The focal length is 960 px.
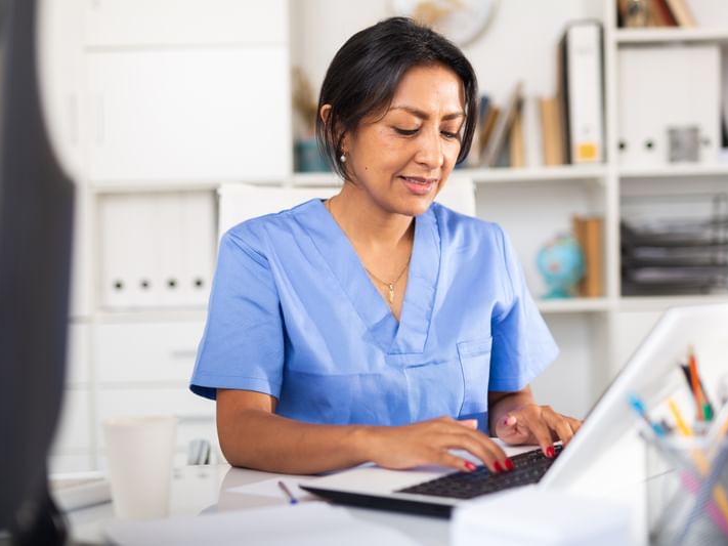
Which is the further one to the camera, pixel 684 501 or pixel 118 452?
pixel 118 452

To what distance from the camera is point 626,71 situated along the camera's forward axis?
2701 mm

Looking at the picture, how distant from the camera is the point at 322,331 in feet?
4.42

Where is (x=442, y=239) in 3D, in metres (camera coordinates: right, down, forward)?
(0.12, -0.05, 1.51)

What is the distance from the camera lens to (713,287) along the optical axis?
2741 mm

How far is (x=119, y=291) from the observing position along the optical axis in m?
2.75

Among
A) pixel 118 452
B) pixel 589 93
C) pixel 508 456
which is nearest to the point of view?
pixel 118 452

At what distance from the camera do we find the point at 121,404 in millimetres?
2654

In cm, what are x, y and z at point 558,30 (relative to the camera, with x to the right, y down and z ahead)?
(59, -73, 290)

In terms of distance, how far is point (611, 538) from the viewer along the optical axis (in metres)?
0.59

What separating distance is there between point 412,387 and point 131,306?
5.19 ft

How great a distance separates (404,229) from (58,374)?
3.54ft

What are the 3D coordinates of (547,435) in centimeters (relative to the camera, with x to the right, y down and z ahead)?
(21, 19, 110)

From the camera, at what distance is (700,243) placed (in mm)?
2669

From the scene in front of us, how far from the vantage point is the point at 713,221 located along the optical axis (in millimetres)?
2704

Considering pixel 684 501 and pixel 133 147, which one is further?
pixel 133 147

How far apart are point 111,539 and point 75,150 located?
2152 mm

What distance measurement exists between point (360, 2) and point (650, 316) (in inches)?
49.8

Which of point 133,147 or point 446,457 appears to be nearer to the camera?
point 446,457

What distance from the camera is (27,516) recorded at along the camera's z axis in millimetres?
516

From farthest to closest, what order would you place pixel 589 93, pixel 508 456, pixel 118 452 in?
pixel 589 93 → pixel 508 456 → pixel 118 452

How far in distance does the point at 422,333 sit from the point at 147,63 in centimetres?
162

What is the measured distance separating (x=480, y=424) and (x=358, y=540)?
77 centimetres
